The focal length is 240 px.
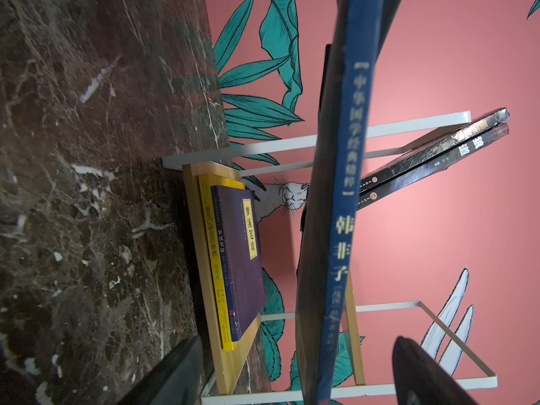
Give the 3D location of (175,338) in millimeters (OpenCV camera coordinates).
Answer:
(-104, 144, 282)

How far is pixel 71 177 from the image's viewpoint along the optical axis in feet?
0.650

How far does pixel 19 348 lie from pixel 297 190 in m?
0.505

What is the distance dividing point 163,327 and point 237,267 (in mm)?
103

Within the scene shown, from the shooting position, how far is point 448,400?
5.5cm

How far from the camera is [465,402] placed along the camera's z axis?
54 millimetres

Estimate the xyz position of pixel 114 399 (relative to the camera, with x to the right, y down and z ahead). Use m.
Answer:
(-0.121, 0.145, 0.200)

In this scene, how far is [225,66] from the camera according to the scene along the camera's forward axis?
1.927 feet

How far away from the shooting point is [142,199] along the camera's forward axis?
26.8 cm

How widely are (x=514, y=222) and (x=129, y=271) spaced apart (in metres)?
0.790

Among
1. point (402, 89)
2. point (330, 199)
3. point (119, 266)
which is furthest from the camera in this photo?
point (402, 89)

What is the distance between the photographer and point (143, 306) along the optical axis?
245 millimetres

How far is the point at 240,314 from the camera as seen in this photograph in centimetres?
31.6

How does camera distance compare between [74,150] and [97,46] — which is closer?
[74,150]

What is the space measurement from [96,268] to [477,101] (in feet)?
2.447

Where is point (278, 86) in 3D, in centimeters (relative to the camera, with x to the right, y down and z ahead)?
(2.3, -25.3, 57.7)

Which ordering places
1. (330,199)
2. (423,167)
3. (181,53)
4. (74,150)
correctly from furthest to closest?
(181,53) → (423,167) → (74,150) → (330,199)

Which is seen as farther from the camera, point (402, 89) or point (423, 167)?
point (402, 89)

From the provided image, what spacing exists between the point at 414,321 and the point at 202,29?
808 mm

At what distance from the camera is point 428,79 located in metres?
0.534

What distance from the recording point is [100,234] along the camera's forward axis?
214 millimetres

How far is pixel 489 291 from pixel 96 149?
0.825 meters

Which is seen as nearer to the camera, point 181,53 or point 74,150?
point 74,150
